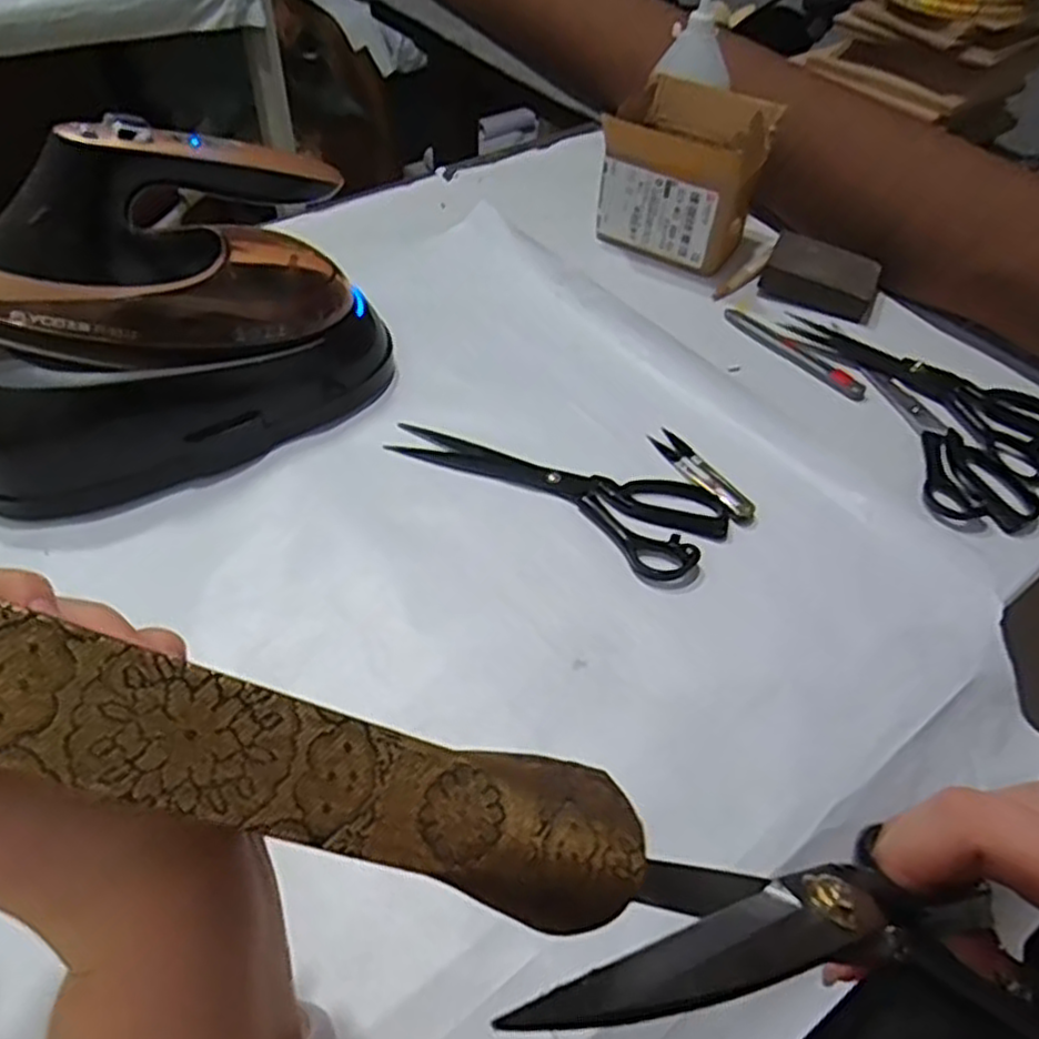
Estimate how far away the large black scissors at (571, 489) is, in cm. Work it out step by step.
Edge pixels: (386, 447), (732, 520)
Physical size across the line of sight ≈ 25.1 cm
Size in pixels = √((732 - 386)² + (520 - 447)²) = 354 px
Focal length ≈ 780 px
Depth = focal length × physical size / size in pixels = 780 × 25.1 / 354 = 55.3 cm
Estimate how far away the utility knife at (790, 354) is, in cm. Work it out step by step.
Edge pixels: (725, 309), (865, 396)
Physical size across the line of sight ≈ 14.1 cm
Size in pixels = √((865 - 725)² + (396 - 309)²) = 165 px
Depth = focal length × physical size / size in pixels = 780 × 14.1 / 165 = 66.7 cm
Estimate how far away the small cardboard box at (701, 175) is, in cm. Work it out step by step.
Edge pixels: (704, 85), (647, 256)
Physical size across the line of sight ≈ 17.0 cm
Size in pixels = √((704 - 647)² + (256 - 85)²) = 180 px
Depth = focal length × physical size / size in pixels = 780 × 17.0 / 180 = 73.7 cm
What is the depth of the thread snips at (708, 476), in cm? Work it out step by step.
Edge pixels: (650, 436), (749, 525)
Physical size across the line of sight ≈ 9.6 cm
Size in pixels = √((749 - 650)² + (525 - 436)²) = 133 px
Depth = focal length × physical size / size in pixels = 780 × 9.6 / 133 = 56.3 cm
